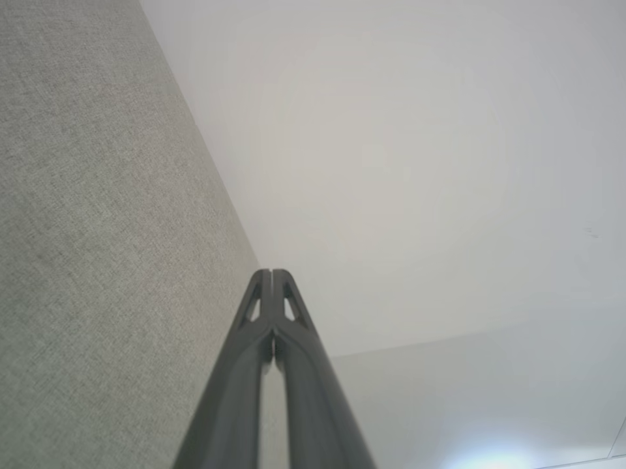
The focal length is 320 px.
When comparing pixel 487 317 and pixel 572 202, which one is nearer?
pixel 572 202

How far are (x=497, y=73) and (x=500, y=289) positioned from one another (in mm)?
444

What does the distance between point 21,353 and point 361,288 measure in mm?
679

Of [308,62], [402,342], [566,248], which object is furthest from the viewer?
[402,342]

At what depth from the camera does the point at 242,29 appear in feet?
1.538

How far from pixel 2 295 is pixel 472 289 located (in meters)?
0.782

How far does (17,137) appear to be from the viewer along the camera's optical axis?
0.467ft

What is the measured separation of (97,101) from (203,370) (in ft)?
0.720

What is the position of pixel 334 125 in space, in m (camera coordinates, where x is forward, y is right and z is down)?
(0.550, 0.036, -0.188)

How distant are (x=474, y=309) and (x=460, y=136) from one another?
0.413m

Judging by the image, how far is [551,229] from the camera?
625mm

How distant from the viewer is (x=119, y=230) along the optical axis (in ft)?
0.651

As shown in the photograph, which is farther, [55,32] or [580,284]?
[580,284]

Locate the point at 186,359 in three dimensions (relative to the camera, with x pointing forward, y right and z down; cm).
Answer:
(23.4, -9.5, 9.5)

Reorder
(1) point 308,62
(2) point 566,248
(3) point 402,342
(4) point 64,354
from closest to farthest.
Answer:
1. (4) point 64,354
2. (1) point 308,62
3. (2) point 566,248
4. (3) point 402,342

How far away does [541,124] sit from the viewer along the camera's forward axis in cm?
51.6

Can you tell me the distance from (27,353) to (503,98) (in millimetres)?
622

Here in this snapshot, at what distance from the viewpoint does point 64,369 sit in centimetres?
14.5

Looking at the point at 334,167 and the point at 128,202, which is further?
the point at 334,167

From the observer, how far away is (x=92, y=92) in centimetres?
20.4

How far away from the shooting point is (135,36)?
0.951 ft

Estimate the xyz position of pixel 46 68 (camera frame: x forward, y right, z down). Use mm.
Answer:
(169, -161, -102)

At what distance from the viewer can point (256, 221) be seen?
65.9 centimetres
